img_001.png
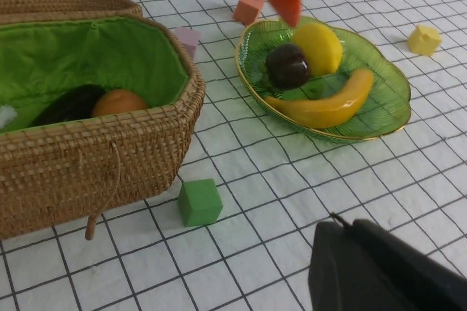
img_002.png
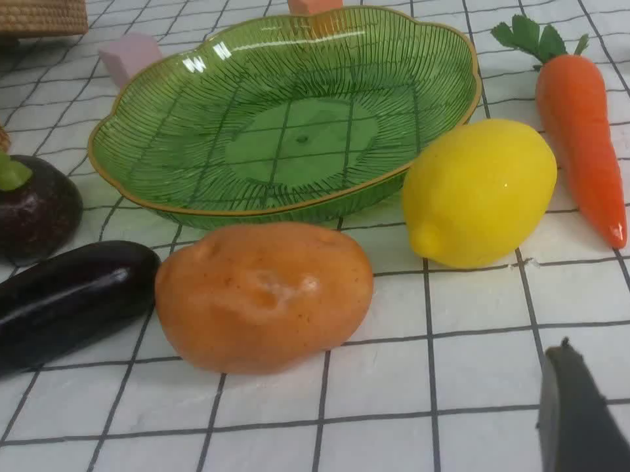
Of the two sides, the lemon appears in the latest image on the right.
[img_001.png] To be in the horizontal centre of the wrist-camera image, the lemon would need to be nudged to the left.
